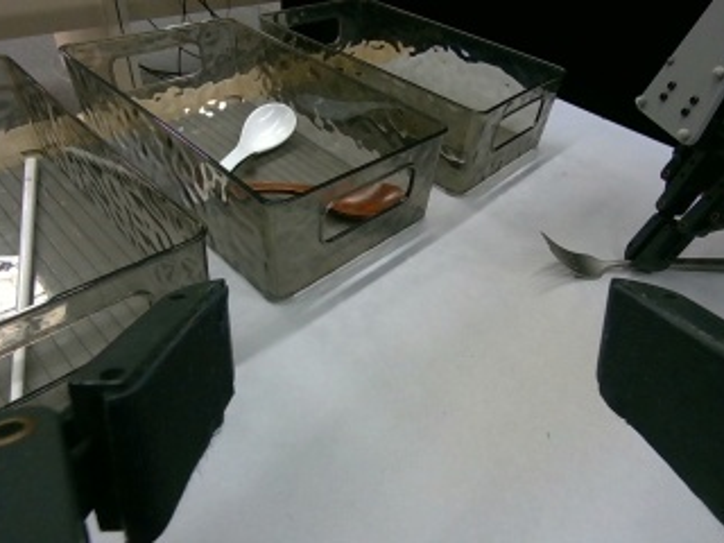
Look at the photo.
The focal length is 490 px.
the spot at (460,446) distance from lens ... 24.7 centimetres
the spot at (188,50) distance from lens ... 44.3 centimetres
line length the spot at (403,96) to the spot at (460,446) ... 27.4 centimetres
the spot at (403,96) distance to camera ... 39.4 centimetres
